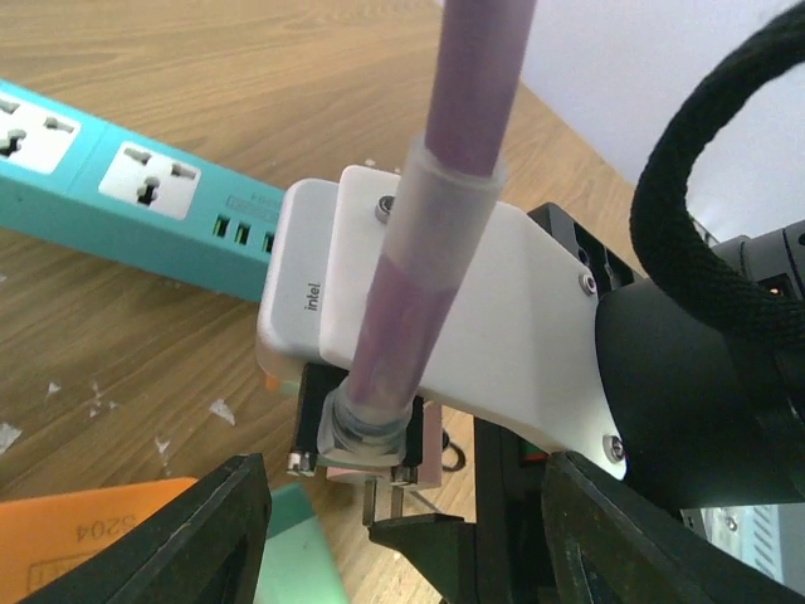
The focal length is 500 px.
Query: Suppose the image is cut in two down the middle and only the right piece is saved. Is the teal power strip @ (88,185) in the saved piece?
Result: no
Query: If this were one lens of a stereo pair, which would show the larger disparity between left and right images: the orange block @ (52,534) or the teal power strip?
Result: the orange block
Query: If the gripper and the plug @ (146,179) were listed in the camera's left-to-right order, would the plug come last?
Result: no
